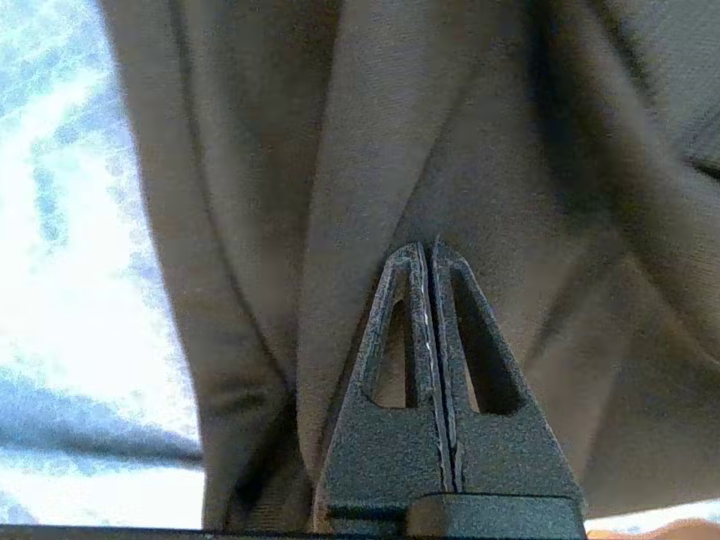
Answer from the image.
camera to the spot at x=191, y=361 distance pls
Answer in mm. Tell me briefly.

168 mm from the camera.

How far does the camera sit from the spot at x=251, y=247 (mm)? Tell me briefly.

Approximately 156 mm.

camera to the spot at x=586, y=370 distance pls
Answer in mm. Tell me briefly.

164 mm.

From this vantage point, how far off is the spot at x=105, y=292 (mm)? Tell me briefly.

Somewhere near 169 mm.

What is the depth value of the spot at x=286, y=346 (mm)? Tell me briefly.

I'd estimate 163 mm.

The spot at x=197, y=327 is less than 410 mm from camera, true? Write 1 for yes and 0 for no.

1

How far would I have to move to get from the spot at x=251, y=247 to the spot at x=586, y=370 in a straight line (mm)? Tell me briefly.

Looks like 120 mm.

